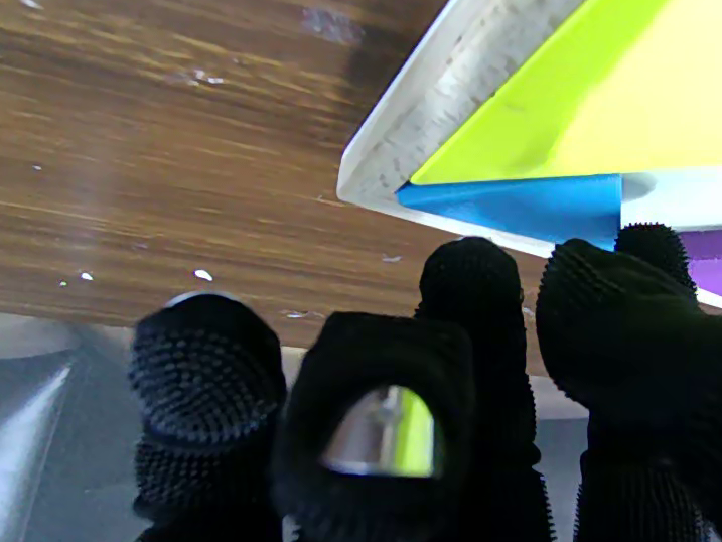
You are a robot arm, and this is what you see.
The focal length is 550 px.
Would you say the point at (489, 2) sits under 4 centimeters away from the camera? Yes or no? no
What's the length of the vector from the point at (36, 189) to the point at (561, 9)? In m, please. 0.153 meters
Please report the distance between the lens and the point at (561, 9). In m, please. 0.071 meters
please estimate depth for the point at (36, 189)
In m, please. 0.170 meters
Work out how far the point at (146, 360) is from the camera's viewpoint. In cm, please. 8.8 centimeters
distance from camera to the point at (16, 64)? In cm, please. 11.7 centimeters
